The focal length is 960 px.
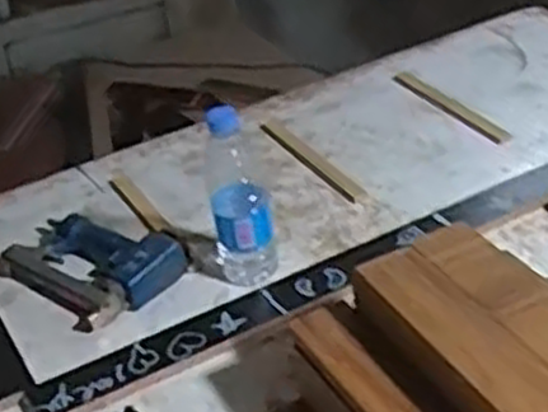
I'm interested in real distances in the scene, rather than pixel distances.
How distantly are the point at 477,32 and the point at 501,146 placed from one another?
0.341 m

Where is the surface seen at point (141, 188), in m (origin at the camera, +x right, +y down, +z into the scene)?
(-0.184, -0.024, 1.326)

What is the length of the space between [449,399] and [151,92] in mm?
2203

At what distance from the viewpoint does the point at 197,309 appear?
42.50 inches

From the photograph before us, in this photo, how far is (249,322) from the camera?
1.033 m

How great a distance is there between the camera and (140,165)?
1332mm

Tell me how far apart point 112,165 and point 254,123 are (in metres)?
0.211

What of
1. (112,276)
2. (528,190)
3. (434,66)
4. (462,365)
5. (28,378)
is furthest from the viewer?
(434,66)

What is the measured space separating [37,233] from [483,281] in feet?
1.991

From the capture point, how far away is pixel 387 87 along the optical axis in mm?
1443

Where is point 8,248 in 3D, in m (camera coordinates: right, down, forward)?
(-0.326, 0.052, 1.165)

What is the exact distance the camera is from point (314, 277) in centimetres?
108.3

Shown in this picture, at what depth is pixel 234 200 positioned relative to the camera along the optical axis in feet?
3.471

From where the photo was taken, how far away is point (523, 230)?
1.141 meters

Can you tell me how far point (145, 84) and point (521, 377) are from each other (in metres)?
2.322

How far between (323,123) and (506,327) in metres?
0.664

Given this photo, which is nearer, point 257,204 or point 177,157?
point 257,204

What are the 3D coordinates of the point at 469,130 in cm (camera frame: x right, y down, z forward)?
(27.2, -10.5, 134.1)

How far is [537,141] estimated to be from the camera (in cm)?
128.5

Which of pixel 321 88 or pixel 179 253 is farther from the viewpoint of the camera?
pixel 321 88

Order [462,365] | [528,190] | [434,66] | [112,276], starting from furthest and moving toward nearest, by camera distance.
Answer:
[434,66] → [528,190] → [112,276] → [462,365]

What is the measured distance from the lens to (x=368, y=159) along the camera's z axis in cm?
130.9

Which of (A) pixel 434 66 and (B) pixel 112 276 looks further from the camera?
(A) pixel 434 66
